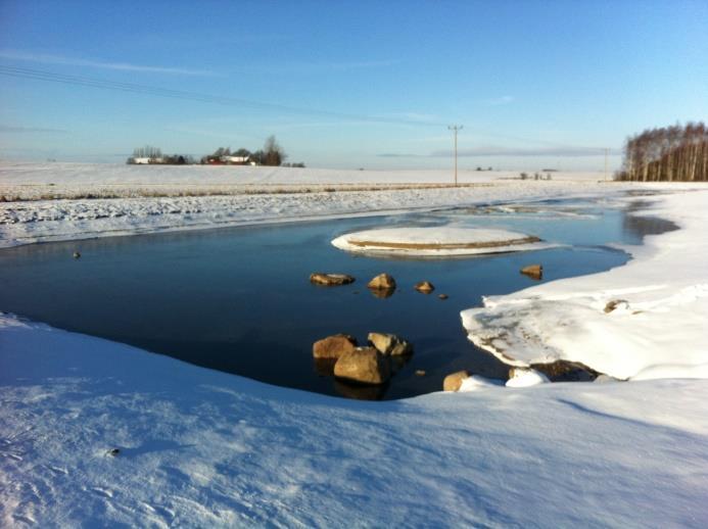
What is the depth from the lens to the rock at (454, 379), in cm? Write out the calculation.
Edges: (463, 370), (445, 391)
True size across the view ≈ 29.1 cm
Apparent size = √((463 - 445)² + (391 - 370)²) = 28 px
Focal length ≈ 560 px
Depth = focal length · true size / apparent size = 560 · 29.1 / 28 = 582.0 cm
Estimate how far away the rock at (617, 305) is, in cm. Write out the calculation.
Edges: (603, 308), (628, 302)
True size across the view ≈ 38.8 cm
Apparent size = √((628 - 603)² + (308 - 302)²) = 26 px
Depth = focal length · true size / apparent size = 560 · 38.8 / 26 = 835.7 cm
